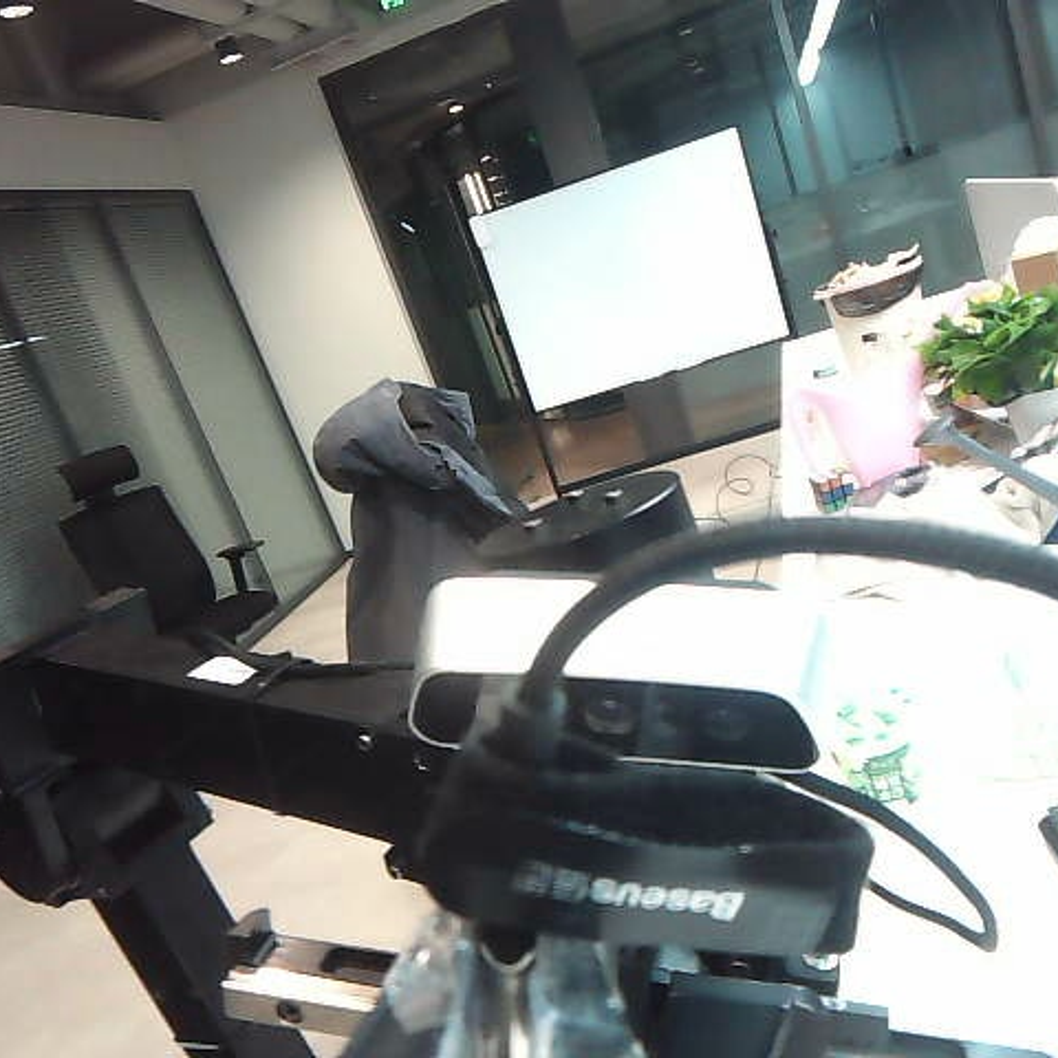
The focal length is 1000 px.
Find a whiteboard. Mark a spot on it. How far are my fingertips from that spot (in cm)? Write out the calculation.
Where the fingertips would meet: pixel (507, 915), depth ≈ 9.6 cm
Whiteboard: pixel (629, 274), depth ≈ 437.5 cm
Forward = object depth - fingertip depth = 437.5 - 9.6 = 427.9 cm
Right of the fingertips ≈ 13.2 cm
Down from the fingertips ≈ -113.4 cm
Distance = √(forward² + right² + down²) = √(427.9² + 13.2² + (-113.4)²) = 442.9 cm
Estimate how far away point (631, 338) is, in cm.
445.6
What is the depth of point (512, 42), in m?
5.324
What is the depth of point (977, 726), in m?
0.875
